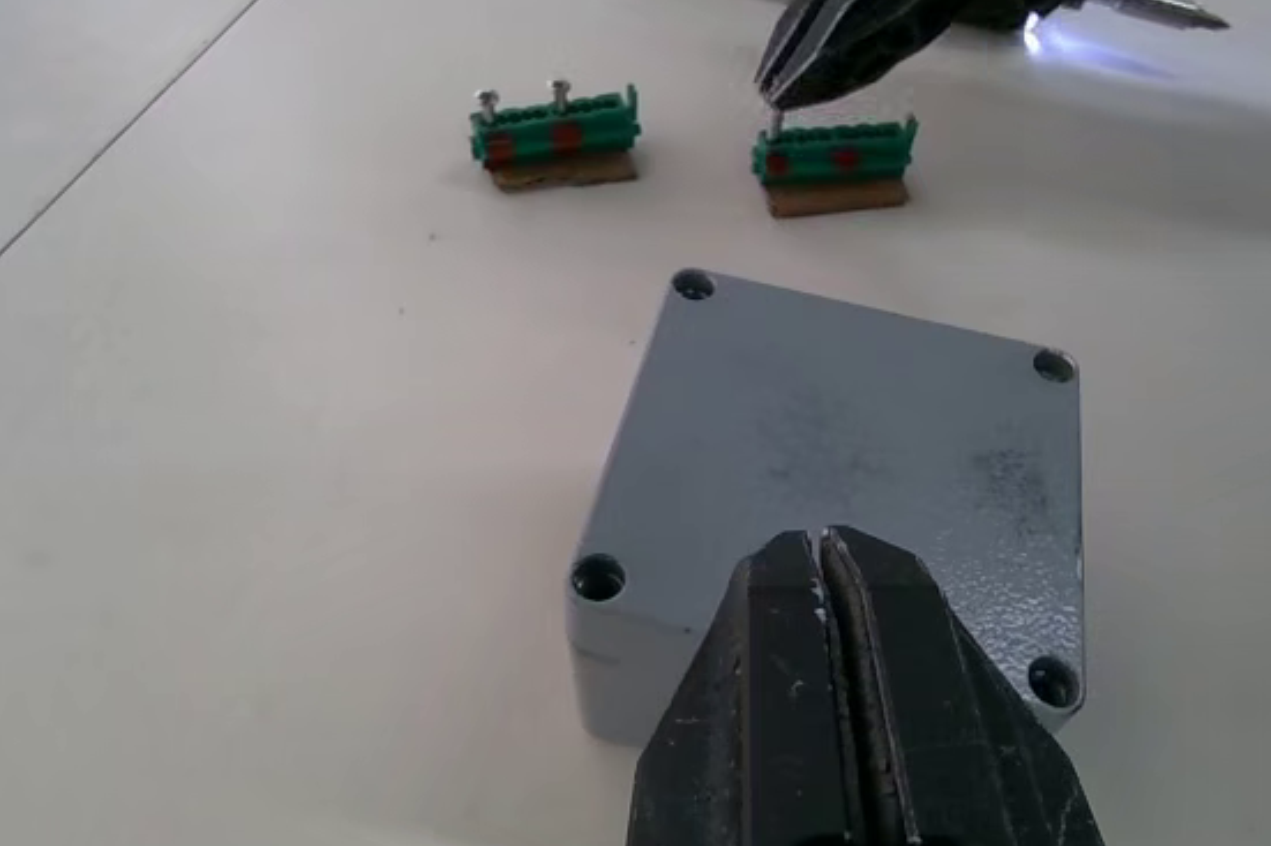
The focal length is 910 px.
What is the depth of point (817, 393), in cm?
14.6
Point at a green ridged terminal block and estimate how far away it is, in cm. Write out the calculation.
Pixel: (833, 153)
Endpoints: (752, 161), (913, 147)
Apparent span = √((913 - 752)² + (161 - 147)²) = 162 px
Actual span ≈ 4.4 cm
Depth = focal length · actual span / apparent span = 910 · 4.4 / 162 = 24.7 cm
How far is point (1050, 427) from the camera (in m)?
0.151
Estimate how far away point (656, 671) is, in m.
0.135
